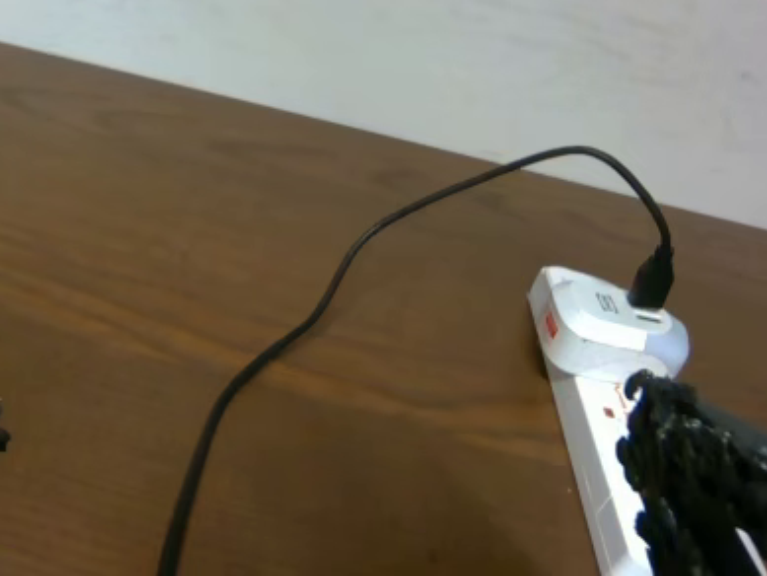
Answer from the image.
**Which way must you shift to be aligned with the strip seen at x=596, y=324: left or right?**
right

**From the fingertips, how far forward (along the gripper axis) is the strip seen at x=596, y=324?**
about 199 millimeters

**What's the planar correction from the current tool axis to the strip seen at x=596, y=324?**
right: 151 millimeters, down: 111 millimeters

